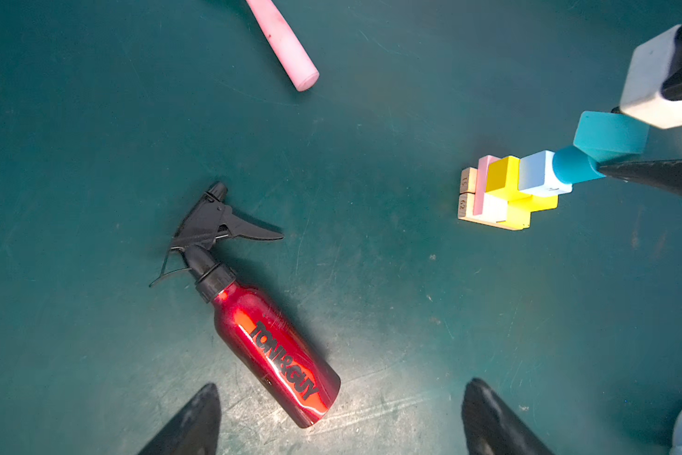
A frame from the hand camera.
(1) For a student exercise: find the displacement, in the gripper frame, from the fingertips to the teal cylinder seen at [574, 167]. [cm]
Solution: right 18.7; up 1.1; forward 17.4
(2) Homework: given the wrist camera view, must the robot's hand move up or down to point directly at the teal house block seen at [609, 133]?
Solution: up
(3) How far left or right of the fingertips is the tower seen at [504, 194]? [cm]
Solution: right 16.4
(4) Say whether the arm needs to shift left or right to align with the teal house block seen at [609, 133].
Solution: right
